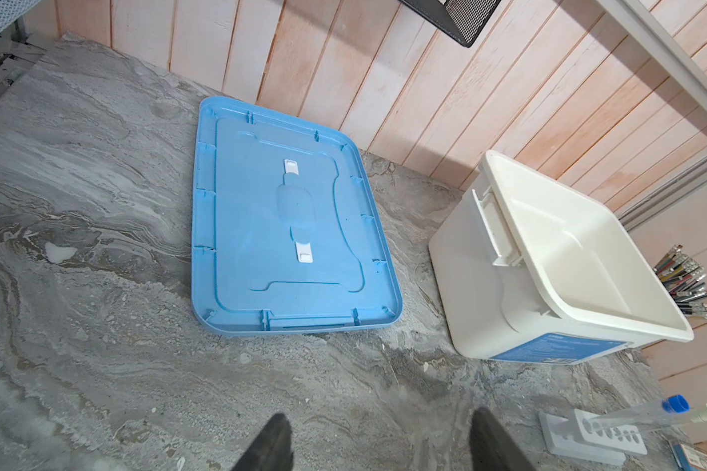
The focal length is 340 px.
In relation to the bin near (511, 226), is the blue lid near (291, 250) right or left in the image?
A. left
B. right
A. left
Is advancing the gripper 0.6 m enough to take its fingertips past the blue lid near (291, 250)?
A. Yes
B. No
A. Yes
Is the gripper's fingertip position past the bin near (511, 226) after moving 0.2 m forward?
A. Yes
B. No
B. No
